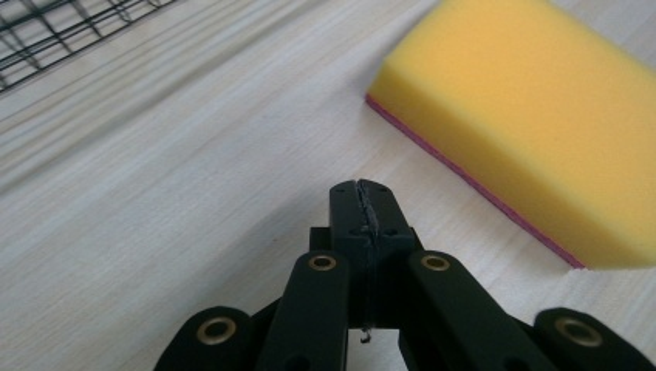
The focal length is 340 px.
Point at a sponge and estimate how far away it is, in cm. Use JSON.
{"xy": [512, 93], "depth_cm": 12.1}
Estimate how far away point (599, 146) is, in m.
0.119
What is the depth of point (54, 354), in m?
0.110
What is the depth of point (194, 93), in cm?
13.9
